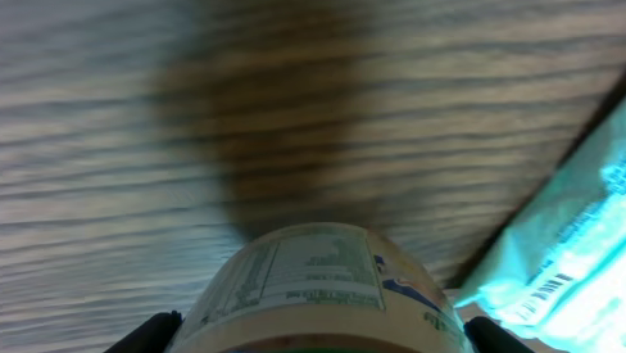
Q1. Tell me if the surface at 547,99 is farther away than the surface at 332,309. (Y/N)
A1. Y.

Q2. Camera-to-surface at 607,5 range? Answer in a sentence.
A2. The depth is 11.4 cm.

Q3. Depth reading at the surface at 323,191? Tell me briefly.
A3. Around 13.2 cm.

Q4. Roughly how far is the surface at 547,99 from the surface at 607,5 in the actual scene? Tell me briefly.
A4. Close to 2.9 cm.

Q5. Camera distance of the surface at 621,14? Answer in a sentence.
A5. I'd say 11.5 cm.

